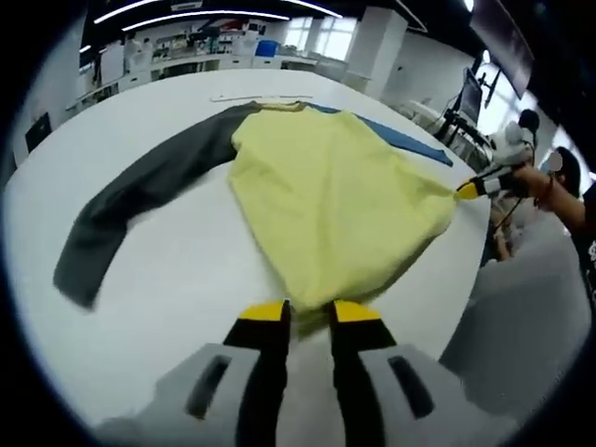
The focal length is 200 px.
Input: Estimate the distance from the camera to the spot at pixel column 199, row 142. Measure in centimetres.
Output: About 23 centimetres from the camera.
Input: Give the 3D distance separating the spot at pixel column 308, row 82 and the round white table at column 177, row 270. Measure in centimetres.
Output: About 86 centimetres apart.
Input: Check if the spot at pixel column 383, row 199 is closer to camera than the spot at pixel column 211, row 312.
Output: nope
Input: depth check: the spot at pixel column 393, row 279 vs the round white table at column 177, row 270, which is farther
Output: The spot at pixel column 393, row 279.
